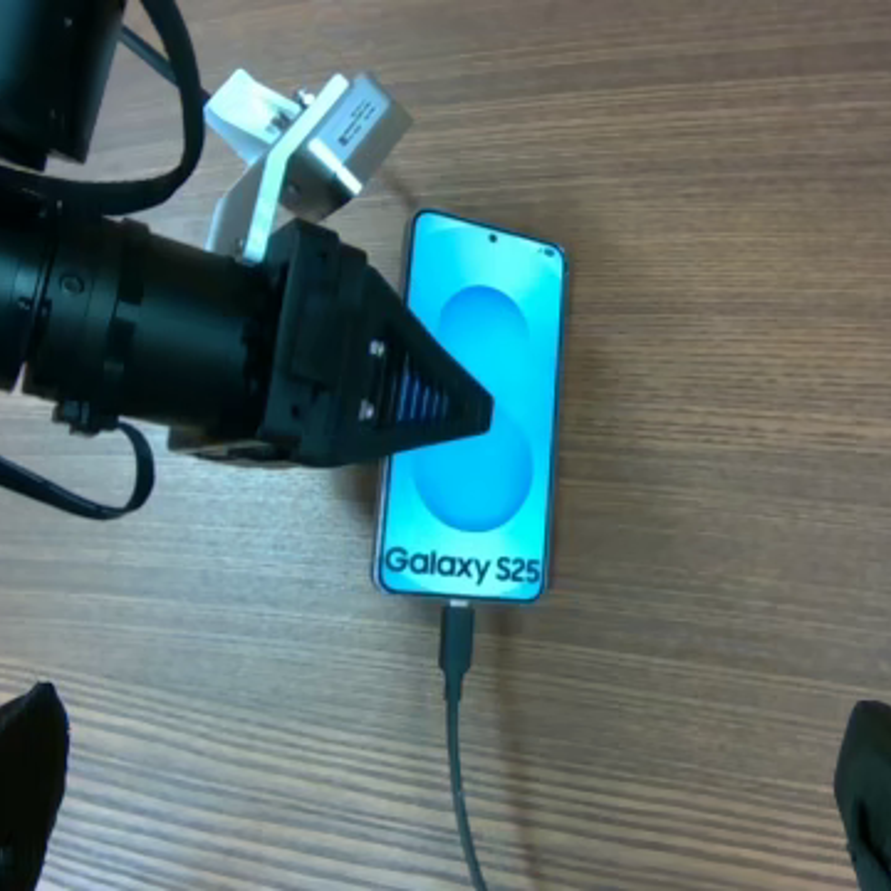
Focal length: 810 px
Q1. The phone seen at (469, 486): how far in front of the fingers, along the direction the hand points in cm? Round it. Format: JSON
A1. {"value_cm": 18}

